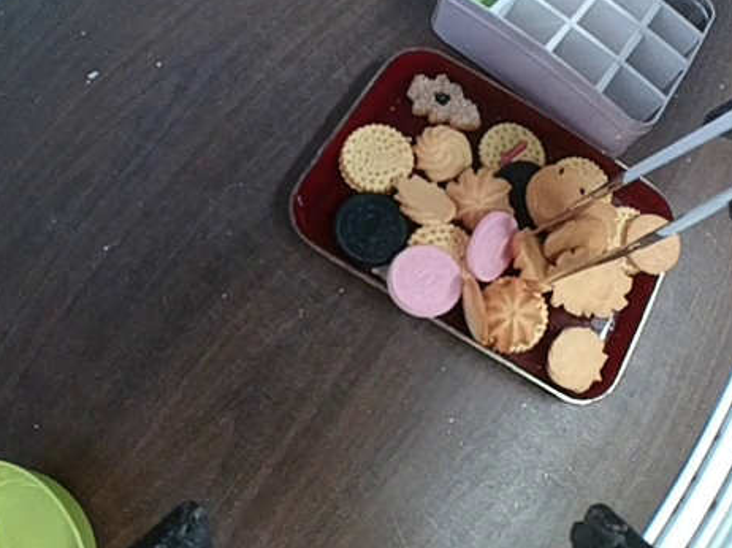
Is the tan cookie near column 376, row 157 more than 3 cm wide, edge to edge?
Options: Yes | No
Yes
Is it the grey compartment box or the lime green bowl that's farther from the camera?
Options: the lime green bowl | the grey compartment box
the grey compartment box
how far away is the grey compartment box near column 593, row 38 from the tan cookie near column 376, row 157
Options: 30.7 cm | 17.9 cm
17.9 cm
